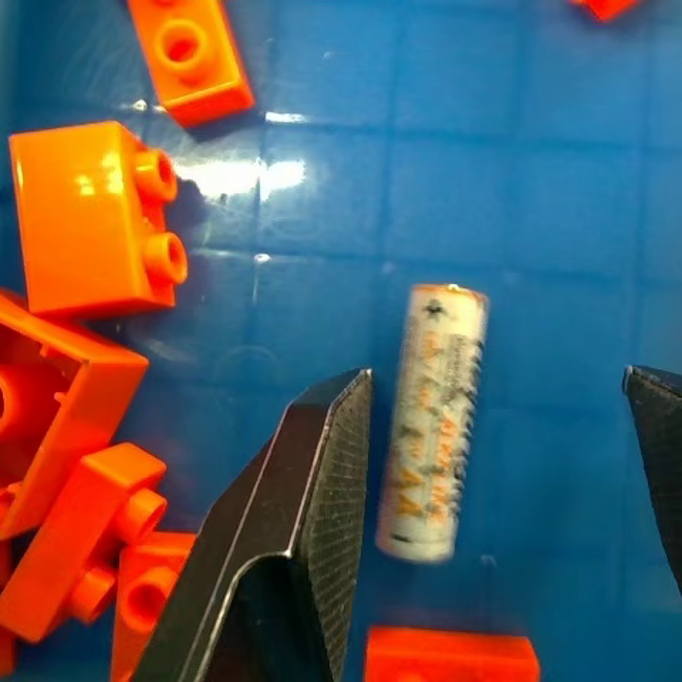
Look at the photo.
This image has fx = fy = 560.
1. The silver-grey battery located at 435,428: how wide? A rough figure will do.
14 mm
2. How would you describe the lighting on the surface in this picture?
Bright light reflects off the glossy surface, leaving white glare spots in the upper left.
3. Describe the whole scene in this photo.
A pale AA battery lies on a shiny blue surface marked with a faint grid, between two dark gripper fingers. Bright orange toy building bricks are clustered along the left side, with others partly visible at the top and bottom edges.
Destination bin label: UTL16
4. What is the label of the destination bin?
The destination bin is labelled UTL16.
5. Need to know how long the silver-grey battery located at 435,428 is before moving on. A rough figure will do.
51 mm
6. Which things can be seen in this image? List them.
Toy bricks, a battery, gripper fingers, a blue surface
